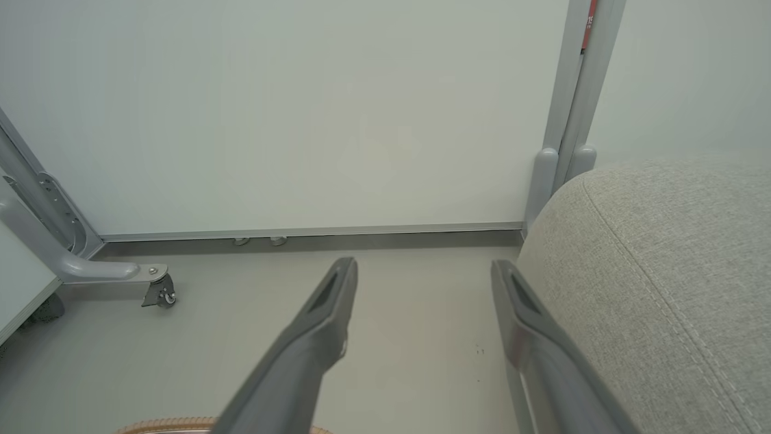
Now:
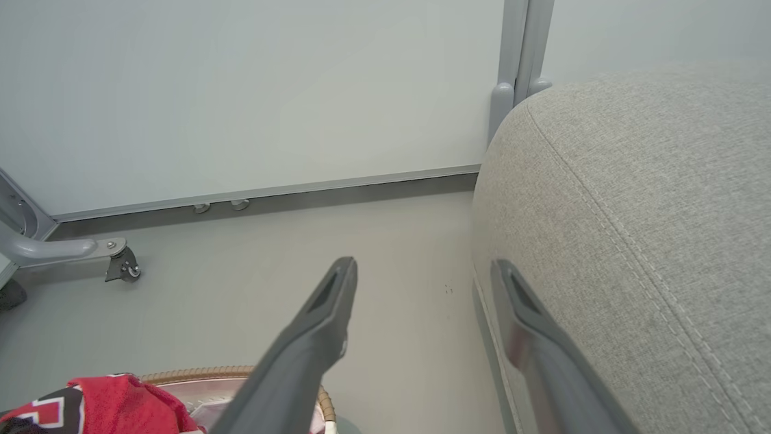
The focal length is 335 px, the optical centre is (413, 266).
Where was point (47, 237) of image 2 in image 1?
[92, 256]
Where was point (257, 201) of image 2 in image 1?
[294, 238]
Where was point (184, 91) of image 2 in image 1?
[243, 136]
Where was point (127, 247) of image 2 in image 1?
[167, 274]
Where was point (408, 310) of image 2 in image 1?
[437, 367]
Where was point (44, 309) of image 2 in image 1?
[78, 326]
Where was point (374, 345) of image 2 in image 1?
[399, 401]
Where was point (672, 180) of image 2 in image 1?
[750, 291]
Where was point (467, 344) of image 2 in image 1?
[497, 411]
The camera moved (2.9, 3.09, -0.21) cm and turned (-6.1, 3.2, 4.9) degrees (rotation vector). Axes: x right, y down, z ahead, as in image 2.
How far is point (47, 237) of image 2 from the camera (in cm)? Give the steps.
Match in image 1: (92, 256)
Lens distortion: too large to triangulate
Depth by eye ~ 73.3 cm
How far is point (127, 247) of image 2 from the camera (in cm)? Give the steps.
Match in image 1: (167, 274)
Lens distortion: too large to triangulate
Depth by eye ~ 66.9 cm
